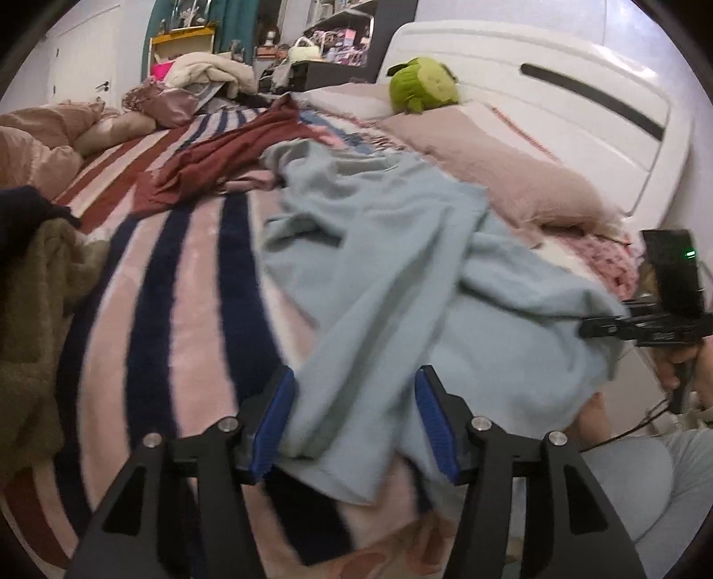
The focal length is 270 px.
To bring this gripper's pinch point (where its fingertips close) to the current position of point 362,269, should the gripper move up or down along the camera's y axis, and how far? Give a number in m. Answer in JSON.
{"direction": "up", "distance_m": 0.055}

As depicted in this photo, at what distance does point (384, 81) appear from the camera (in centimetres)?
114.8

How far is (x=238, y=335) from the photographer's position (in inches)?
6.17

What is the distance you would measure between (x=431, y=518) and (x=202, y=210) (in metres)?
0.336

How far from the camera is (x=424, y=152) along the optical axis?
558 mm

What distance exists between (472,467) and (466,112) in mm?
951

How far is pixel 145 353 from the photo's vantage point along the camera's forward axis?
13.0 centimetres

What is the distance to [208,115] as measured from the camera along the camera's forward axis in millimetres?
817

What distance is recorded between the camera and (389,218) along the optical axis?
0.214m

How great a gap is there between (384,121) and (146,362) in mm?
880

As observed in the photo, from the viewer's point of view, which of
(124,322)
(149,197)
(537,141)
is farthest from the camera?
(537,141)

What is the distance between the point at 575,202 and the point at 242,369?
536mm

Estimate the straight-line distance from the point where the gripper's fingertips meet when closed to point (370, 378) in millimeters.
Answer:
15

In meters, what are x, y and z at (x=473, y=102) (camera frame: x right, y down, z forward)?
(0.428, -0.719, 0.723)

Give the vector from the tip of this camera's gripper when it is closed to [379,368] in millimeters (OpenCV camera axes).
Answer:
(13, 2, 15)

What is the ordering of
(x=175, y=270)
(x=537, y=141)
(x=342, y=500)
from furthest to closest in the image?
(x=537, y=141)
(x=175, y=270)
(x=342, y=500)

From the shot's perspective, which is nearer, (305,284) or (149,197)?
(305,284)

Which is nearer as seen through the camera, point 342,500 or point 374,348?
point 342,500

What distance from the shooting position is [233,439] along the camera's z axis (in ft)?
0.225

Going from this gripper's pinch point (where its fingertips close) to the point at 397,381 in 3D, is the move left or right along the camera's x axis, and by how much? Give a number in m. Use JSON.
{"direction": "right", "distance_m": 0.023}

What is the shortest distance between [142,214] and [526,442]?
0.380 meters

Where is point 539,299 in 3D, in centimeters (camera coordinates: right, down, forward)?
(15.6, -0.2, 19.3)

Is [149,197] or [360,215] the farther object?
[149,197]

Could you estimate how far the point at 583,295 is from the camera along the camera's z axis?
188mm

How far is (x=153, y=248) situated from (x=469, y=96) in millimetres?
1119

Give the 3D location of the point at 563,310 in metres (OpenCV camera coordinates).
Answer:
(0.187, 0.009, 0.194)

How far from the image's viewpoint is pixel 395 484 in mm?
118
